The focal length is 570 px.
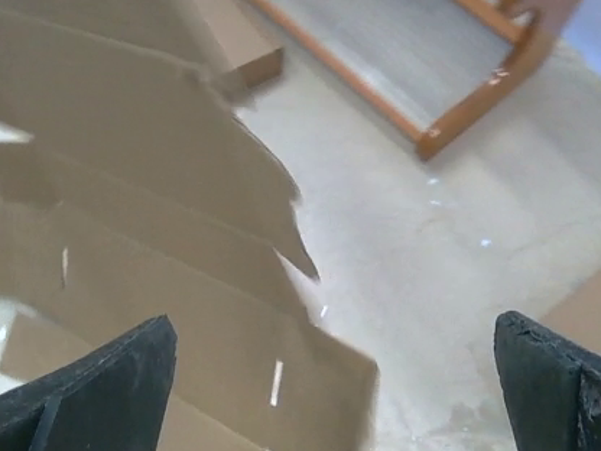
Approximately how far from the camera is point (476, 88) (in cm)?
55.0

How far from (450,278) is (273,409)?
0.210 meters

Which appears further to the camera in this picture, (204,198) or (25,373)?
(25,373)

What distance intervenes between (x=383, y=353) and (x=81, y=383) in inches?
13.70

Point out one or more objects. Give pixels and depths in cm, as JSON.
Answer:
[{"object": "blank", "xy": [127, 156], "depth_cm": 26.5}]

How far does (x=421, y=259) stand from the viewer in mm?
462

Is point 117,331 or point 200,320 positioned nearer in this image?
point 200,320

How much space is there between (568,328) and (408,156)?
209 millimetres

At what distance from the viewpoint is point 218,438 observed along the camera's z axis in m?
0.333

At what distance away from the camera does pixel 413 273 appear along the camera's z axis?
17.92 inches

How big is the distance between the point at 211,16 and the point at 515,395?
0.485 metres

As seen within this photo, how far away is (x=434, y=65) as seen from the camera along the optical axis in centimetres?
56.1

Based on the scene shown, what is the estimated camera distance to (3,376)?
1.337 feet

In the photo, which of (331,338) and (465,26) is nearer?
(331,338)

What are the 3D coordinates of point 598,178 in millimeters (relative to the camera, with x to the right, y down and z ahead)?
(275, -44, 507)

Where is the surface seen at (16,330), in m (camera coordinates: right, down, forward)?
(-0.207, 0.077, 0.423)

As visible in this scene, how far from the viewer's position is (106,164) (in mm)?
285

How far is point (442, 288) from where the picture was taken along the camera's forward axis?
0.450 metres
